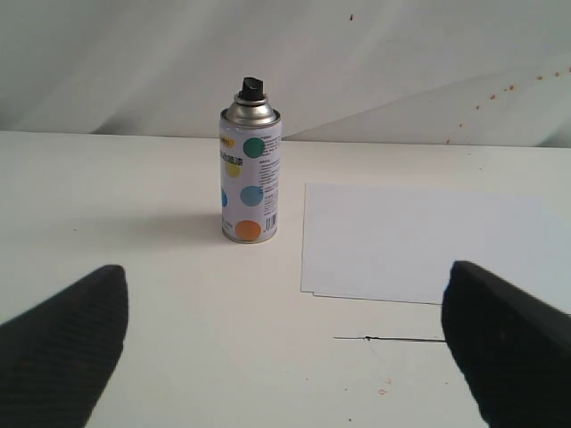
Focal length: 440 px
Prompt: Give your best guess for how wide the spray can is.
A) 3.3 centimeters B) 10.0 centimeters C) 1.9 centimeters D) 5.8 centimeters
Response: D) 5.8 centimeters

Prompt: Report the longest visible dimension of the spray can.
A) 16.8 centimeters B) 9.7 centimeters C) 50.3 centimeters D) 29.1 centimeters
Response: A) 16.8 centimeters

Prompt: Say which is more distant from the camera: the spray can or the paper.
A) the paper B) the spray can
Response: A) the paper

